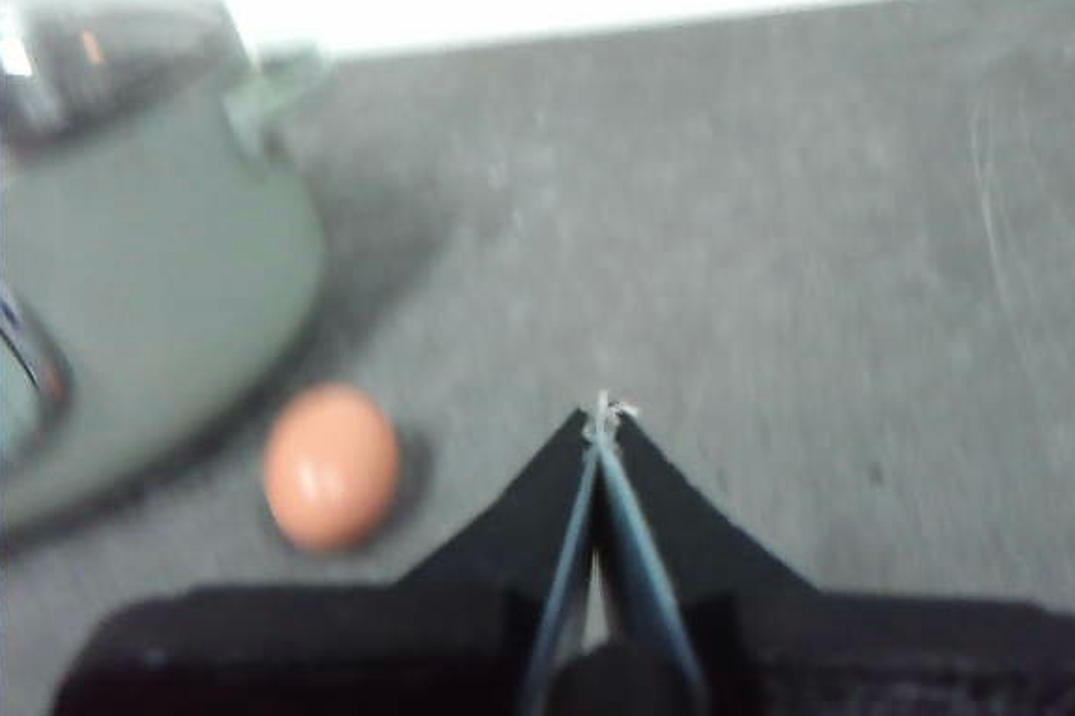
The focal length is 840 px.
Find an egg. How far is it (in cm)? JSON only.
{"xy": [333, 458], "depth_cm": 28.3}
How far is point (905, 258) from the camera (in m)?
0.39
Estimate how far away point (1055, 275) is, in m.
0.36
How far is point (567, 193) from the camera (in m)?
0.49
